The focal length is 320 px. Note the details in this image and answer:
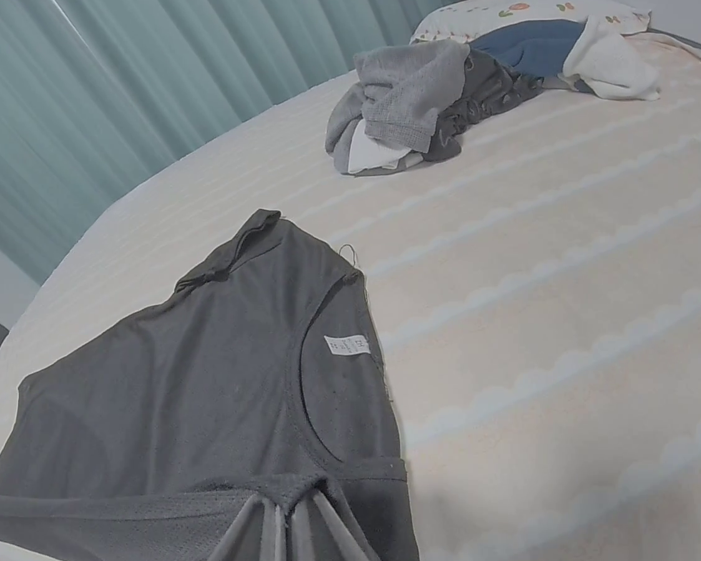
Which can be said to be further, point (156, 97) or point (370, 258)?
point (156, 97)

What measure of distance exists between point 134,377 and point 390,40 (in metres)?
1.753

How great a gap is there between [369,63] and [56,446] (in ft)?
2.142

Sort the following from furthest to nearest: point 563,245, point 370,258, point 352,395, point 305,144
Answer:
point 305,144 > point 370,258 > point 563,245 > point 352,395

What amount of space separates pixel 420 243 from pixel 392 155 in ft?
0.500

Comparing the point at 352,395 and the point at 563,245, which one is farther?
the point at 563,245

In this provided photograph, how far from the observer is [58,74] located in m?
1.133

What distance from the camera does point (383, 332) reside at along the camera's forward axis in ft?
0.825

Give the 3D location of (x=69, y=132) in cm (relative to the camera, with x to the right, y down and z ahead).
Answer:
(-154.0, -92.8, 134.8)

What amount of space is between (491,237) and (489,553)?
0.776ft

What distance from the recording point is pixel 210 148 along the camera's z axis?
3.650 ft

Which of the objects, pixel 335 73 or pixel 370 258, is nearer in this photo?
pixel 370 258

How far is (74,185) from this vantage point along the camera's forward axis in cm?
155.5

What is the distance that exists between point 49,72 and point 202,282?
75.93 inches

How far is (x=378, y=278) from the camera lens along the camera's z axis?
29.5cm

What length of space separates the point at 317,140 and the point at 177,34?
50.18 inches

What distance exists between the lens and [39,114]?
1220 millimetres

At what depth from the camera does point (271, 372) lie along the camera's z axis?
247 mm

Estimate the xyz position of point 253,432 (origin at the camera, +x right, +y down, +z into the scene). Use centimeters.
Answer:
(-6.7, 10.9, 20.9)

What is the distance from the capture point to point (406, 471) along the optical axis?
0.171m

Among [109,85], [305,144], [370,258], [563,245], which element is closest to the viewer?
[563,245]

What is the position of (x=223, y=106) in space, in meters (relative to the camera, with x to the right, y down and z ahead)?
(-0.605, -0.906, 1.480)

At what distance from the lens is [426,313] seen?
251 mm
